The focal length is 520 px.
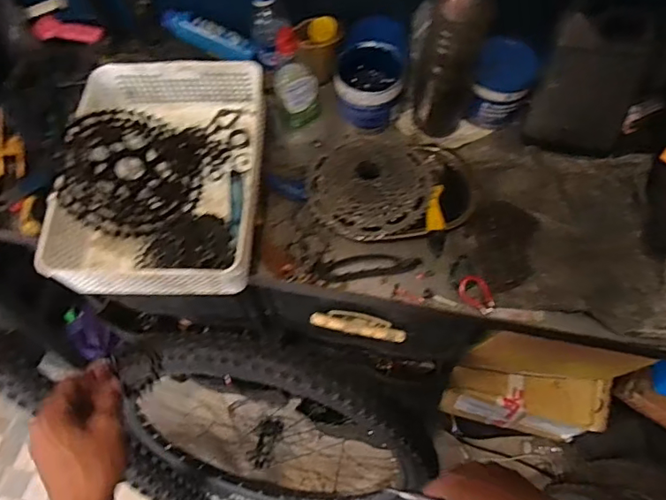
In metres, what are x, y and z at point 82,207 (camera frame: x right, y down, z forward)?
(-0.315, -0.054, 0.657)

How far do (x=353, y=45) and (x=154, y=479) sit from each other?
767 mm

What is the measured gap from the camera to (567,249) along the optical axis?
28.13 inches

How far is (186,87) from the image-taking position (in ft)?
2.552

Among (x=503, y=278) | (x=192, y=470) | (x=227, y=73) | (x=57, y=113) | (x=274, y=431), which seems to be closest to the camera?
(x=503, y=278)

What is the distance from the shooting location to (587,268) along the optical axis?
2.279ft

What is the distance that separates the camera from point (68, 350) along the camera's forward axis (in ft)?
4.590

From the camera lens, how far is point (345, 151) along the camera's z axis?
0.770 m

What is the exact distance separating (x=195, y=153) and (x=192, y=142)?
0.019 meters

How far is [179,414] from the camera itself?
137.8 centimetres

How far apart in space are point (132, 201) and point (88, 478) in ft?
1.218

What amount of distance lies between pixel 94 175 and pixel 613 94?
714 mm

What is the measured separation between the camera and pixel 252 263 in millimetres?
685

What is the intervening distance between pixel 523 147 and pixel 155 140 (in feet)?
1.780

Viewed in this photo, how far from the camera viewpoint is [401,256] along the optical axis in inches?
27.64

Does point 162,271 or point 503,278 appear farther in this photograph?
point 503,278

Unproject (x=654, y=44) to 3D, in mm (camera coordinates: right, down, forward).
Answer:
(419, -267, 680)

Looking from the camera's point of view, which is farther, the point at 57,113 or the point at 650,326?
the point at 57,113

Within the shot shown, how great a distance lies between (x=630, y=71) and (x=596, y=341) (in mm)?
369

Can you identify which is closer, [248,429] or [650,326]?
[650,326]

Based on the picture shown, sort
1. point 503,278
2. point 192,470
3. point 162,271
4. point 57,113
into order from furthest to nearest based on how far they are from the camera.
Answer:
point 192,470
point 57,113
point 503,278
point 162,271

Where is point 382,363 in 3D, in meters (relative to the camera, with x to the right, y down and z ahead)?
(0.085, 0.193, 0.888)

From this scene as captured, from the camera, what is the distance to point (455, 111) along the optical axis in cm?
77.5
